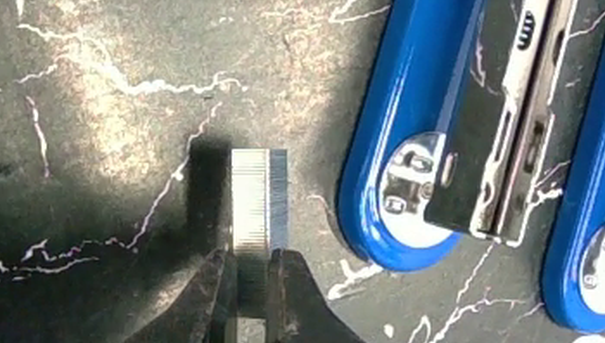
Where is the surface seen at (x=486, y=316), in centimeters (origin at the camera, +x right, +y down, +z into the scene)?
(5.2, 4.1, 21.2)

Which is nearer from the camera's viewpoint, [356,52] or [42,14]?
[42,14]

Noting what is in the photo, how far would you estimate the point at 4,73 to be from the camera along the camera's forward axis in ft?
0.463

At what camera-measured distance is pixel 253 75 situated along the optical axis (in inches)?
6.55

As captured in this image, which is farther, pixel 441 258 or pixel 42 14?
pixel 441 258

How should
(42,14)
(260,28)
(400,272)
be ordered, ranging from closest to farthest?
(42,14)
(260,28)
(400,272)

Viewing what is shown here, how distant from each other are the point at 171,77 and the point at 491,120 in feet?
0.227

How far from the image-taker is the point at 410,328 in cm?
19.9

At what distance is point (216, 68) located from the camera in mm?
162

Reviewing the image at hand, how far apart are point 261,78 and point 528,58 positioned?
0.060m

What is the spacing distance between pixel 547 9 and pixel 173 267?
102 mm

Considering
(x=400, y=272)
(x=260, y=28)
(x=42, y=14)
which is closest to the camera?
(x=42, y=14)

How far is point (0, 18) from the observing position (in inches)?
5.48

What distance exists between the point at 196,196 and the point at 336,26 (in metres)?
0.051

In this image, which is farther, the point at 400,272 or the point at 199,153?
the point at 400,272

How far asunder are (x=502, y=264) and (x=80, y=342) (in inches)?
4.63

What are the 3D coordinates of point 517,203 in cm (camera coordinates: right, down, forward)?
(4.8, 0.7, 16.6)

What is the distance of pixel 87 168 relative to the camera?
0.496 feet

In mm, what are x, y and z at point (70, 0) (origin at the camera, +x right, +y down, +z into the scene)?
(-45, -33, 145)

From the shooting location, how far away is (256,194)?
154 mm

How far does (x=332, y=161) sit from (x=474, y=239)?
0.166ft

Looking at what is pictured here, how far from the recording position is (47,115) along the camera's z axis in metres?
0.146

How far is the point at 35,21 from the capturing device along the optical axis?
0.467ft
